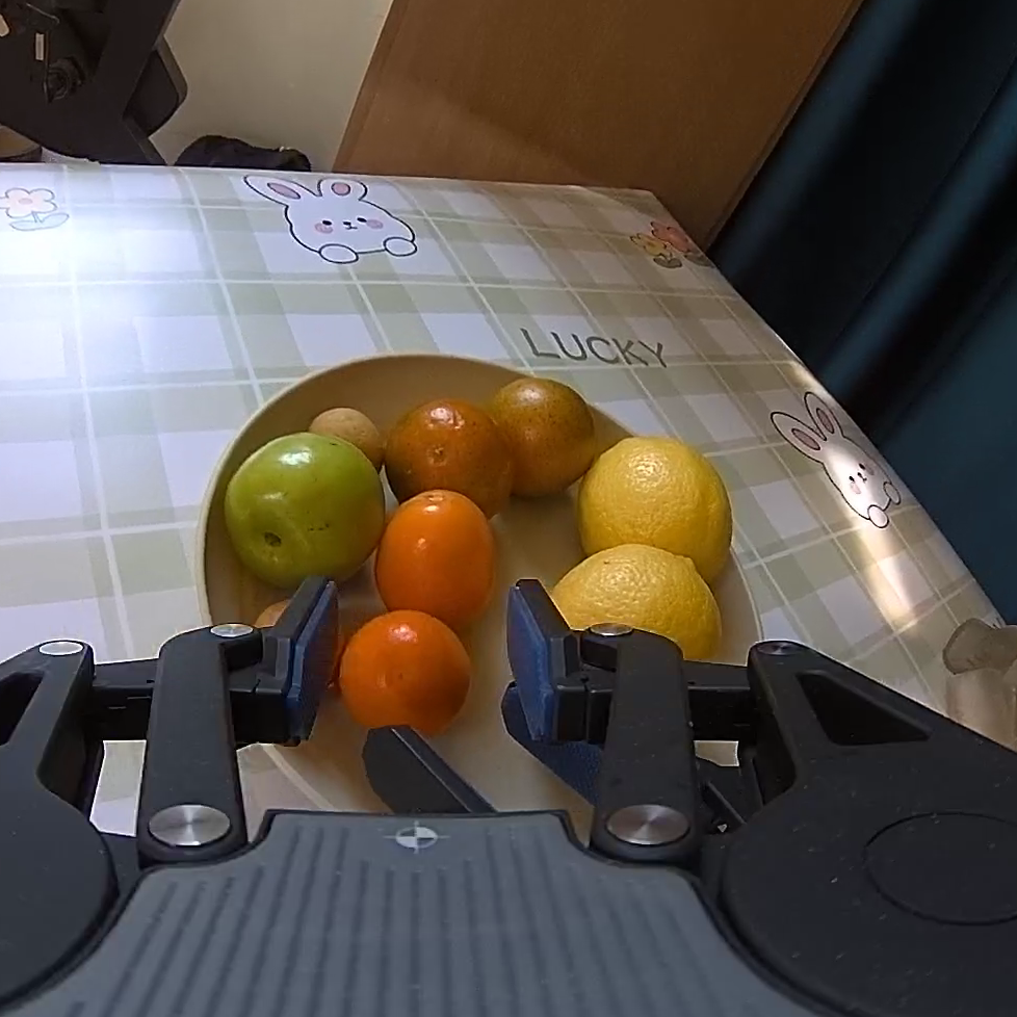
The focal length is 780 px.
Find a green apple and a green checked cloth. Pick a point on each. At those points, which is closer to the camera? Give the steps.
Green apple: at (304, 505), depth ≈ 21.2 cm
Green checked cloth: at (26, 364), depth ≈ 26.3 cm
Compare the depths: 21.2 < 26.3
Answer: green apple
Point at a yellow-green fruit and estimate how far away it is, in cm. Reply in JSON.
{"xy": [650, 491], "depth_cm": 25.3}
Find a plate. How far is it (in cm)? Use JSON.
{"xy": [535, 528], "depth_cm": 28.6}
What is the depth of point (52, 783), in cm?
7.0
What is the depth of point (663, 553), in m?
0.223
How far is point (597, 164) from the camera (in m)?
0.592
